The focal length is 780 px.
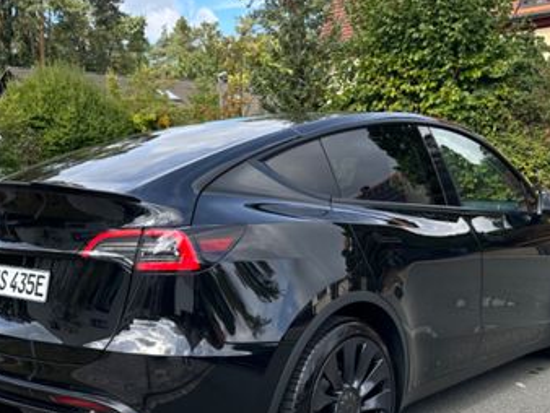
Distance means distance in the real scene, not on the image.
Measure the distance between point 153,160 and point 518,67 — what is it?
1153 cm

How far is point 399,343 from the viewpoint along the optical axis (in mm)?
3489

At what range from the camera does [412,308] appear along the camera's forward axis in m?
3.55

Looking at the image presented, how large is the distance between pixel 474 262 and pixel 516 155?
31.5 feet

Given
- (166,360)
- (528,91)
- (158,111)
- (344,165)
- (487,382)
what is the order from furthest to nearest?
1. (158,111)
2. (528,91)
3. (487,382)
4. (344,165)
5. (166,360)

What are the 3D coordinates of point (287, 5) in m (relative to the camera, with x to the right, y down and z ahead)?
(0.35, -5.68, 22.78)

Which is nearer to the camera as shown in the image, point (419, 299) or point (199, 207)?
point (199, 207)

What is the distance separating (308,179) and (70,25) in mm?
56269

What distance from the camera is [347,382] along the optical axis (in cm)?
322

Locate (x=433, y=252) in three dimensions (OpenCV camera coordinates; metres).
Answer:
(0.76, 0.22, 3.70)

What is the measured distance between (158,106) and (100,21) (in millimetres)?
28134

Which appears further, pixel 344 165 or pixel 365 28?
pixel 365 28

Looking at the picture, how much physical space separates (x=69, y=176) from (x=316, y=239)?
105 centimetres

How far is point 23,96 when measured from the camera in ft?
89.8

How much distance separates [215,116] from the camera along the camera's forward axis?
3097 centimetres

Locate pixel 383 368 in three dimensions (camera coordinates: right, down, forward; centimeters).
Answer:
(48, 72, 339)

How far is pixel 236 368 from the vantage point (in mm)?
2799

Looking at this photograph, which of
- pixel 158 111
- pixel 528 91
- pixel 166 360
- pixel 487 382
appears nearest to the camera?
pixel 166 360

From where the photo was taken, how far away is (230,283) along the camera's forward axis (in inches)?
111

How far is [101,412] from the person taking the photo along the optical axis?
2.72m

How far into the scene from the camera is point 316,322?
120 inches

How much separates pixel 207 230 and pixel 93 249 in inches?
16.5

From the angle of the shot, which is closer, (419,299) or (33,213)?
(33,213)
